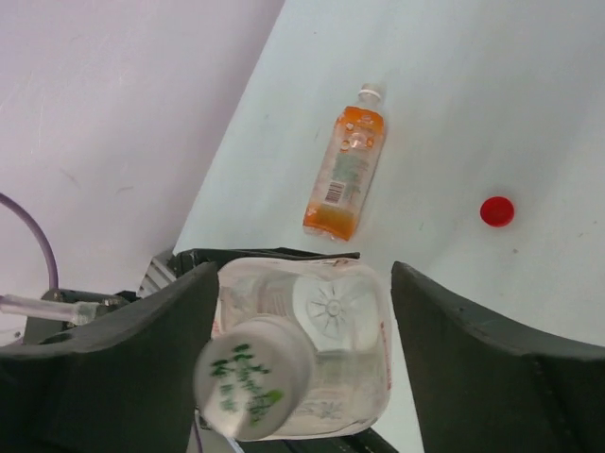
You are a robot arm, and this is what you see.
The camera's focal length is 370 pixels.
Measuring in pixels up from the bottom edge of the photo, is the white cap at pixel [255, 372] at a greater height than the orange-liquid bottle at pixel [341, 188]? No
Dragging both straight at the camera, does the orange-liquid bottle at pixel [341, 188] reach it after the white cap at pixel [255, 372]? Yes
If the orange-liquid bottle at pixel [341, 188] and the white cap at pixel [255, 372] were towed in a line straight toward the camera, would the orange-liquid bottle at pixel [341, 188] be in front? No
